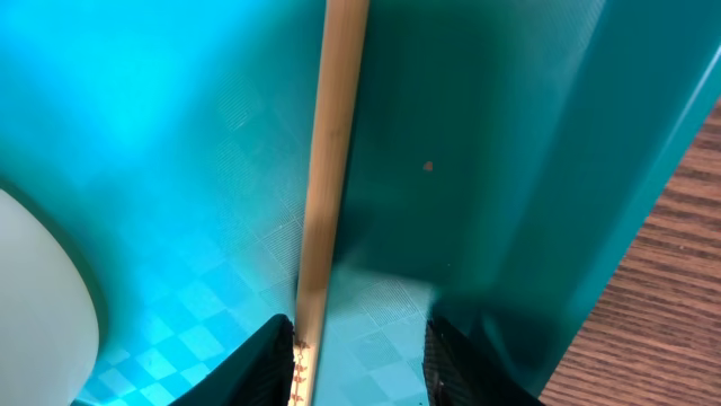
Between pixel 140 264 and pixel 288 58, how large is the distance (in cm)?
7.7

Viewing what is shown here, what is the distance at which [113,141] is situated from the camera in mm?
92

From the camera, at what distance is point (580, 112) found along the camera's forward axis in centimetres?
6.4

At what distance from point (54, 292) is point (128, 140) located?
0.051 m

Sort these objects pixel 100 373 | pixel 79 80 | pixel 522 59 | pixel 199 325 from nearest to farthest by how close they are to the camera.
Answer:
pixel 522 59
pixel 79 80
pixel 199 325
pixel 100 373

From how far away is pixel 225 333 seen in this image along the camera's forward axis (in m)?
0.112

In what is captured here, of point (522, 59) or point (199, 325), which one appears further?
point (199, 325)

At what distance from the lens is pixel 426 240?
0.280ft

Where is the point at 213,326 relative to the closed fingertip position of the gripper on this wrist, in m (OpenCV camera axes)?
(-0.044, 0.003, 0.017)

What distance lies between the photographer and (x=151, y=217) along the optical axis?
0.099 metres

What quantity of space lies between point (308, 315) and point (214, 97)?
0.192 ft

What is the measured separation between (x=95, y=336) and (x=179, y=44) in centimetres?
9.7

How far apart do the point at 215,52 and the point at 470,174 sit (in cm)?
5.9

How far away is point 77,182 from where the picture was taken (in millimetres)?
100

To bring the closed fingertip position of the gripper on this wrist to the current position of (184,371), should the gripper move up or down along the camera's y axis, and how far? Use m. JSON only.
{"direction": "down", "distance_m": 0.023}

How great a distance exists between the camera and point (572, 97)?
2.57 inches

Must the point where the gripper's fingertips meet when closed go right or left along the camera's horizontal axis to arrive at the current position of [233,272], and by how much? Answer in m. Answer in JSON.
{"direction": "left", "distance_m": 0.034}

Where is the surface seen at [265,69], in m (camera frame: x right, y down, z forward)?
(-0.019, -0.027, 0.076)

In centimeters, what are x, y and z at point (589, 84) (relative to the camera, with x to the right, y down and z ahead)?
(4.0, -2.0, 6.3)

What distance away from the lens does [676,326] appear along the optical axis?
0.271 ft

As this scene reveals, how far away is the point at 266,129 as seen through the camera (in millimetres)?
81

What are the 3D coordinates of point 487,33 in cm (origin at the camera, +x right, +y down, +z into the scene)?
(2.3, -3.0, 6.5)

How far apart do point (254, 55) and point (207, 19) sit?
0.012 metres

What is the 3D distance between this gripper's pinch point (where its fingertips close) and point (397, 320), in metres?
0.011

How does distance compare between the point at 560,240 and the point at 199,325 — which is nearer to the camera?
the point at 560,240

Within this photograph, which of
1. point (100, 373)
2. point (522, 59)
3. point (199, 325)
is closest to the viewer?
point (522, 59)

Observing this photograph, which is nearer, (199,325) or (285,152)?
(285,152)
